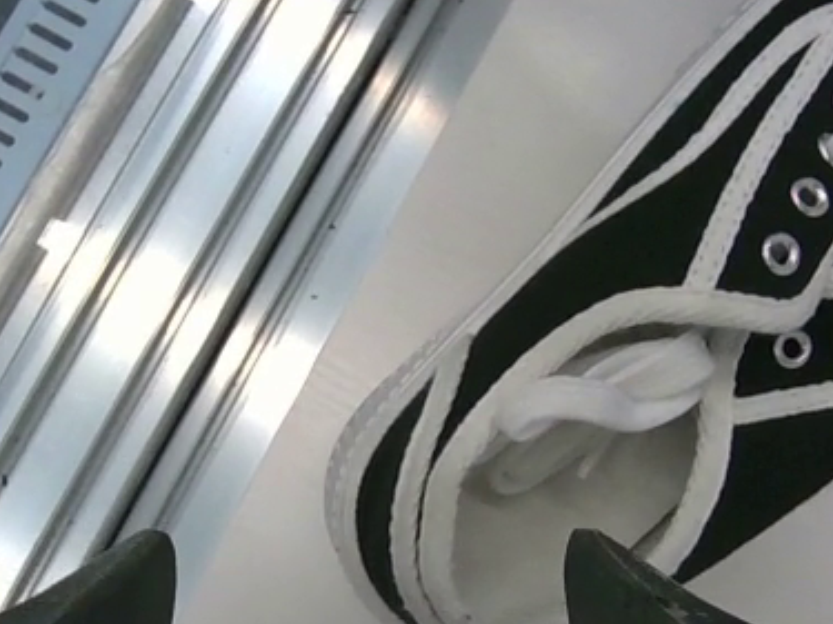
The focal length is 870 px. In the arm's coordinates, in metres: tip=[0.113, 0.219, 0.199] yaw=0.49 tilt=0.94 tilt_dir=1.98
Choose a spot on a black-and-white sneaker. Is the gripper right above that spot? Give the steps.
Black-and-white sneaker: pixel (811, 232)
Spot straight below the gripper: (349, 546)
Offset right in the picture: about 0.090 m
Offset up in the picture: about 0.064 m
Picture right, in the arm's axes = (cos(yaw), sin(yaw)) = (cos(0.49), sin(0.49)) = (0.882, 0.471)
Picture up, in the arm's axes = (-sin(yaw), cos(yaw)) = (-0.471, 0.882)
Move = offset right * picture right + offset up * picture up = 0.090 * (0.882, 0.471) + 0.064 * (-0.471, 0.882) = (0.049, 0.099) m
Goal = tip + move = (0.113, 0.219) + (0.049, 0.099) = (0.162, 0.318) m
Distance to move = sqrt(0.049^2 + 0.099^2) = 0.110 m
Lined up (within 0.02 m)? 0.110 >= 0.02, so no
